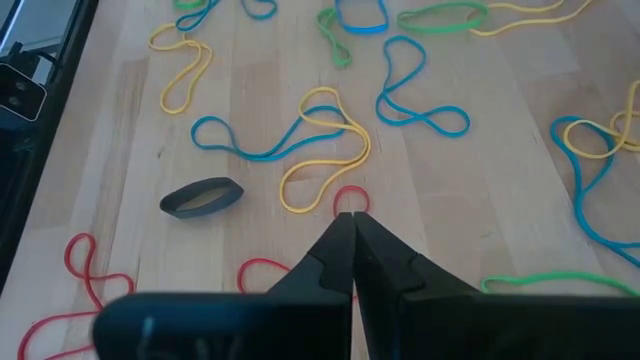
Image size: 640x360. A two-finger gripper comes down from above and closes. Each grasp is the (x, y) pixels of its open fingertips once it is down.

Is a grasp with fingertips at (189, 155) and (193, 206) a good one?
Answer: No

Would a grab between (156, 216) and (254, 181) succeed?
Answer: Yes

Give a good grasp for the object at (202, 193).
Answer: [[202, 177], [210, 226]]

